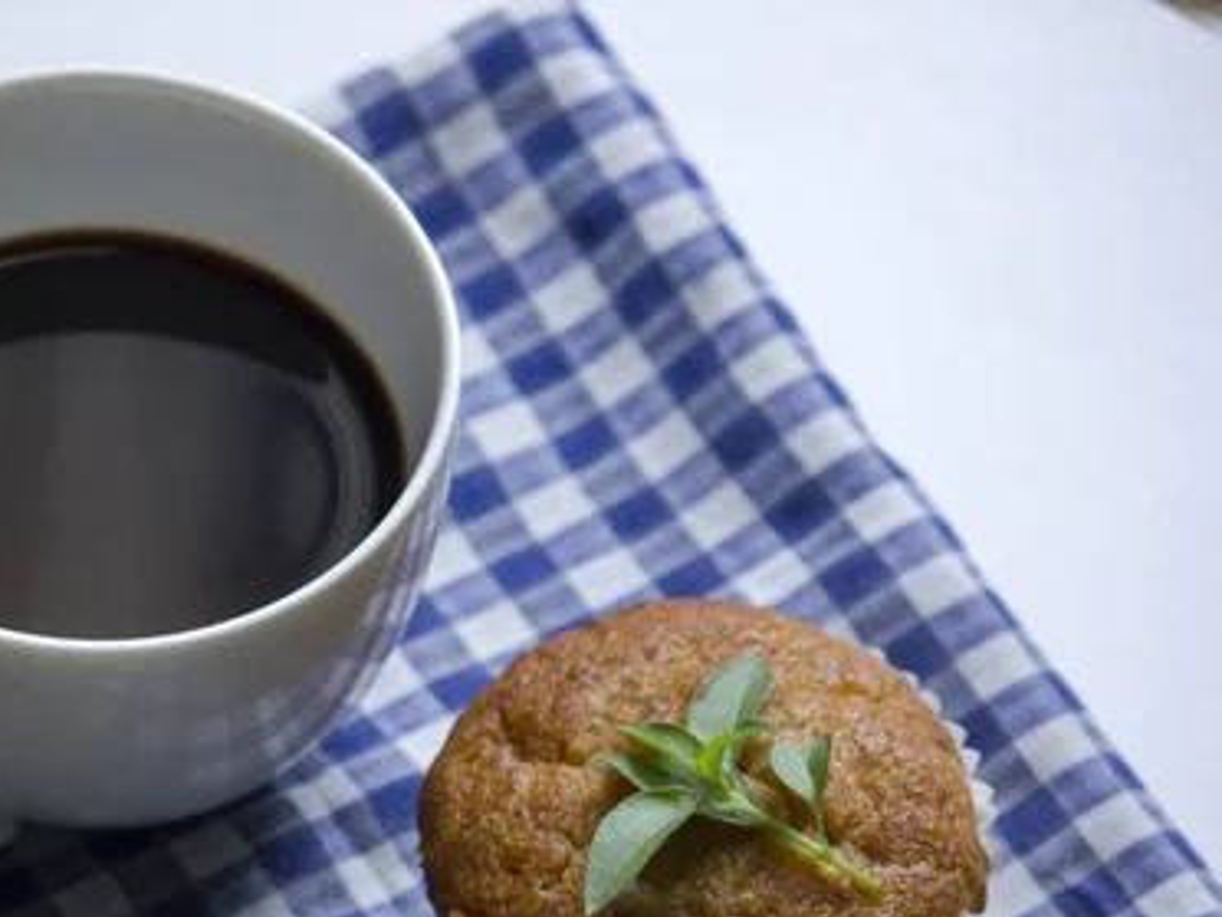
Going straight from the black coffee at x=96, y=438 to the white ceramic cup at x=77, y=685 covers 5 centimetres.
